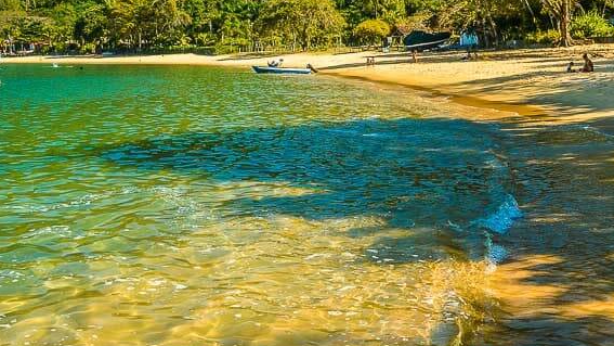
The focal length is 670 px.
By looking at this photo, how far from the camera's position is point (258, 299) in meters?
7.52

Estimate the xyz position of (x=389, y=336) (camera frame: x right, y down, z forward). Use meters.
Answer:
(0.79, 1.54, 6.33)

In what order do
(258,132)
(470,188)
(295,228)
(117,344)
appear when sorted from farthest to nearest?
(258,132)
(470,188)
(295,228)
(117,344)

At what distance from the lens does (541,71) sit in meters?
36.2

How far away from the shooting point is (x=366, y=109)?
28.3 m

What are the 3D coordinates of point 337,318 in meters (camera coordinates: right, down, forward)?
(0.32, 1.46, 6.84)

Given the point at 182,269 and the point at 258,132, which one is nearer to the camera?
the point at 182,269

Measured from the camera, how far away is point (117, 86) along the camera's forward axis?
51598 mm

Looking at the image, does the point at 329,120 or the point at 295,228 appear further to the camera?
the point at 329,120

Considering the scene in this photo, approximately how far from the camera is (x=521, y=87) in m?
31.3

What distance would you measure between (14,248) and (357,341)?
5909 millimetres

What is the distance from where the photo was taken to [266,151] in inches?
716

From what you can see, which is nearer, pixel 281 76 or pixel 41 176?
pixel 41 176

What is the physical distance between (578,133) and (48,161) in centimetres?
1398

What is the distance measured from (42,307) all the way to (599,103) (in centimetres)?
2041

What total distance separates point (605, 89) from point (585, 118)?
19.1 feet

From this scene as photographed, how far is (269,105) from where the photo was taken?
31.7 m

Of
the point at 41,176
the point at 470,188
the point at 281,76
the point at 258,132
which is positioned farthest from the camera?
the point at 281,76

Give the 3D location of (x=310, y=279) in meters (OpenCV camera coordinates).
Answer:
(0.06, 1.26, 8.07)

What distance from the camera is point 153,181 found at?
47.8 ft

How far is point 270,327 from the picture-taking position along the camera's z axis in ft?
22.3

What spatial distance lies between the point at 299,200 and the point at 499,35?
204 feet

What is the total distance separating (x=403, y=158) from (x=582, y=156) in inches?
161
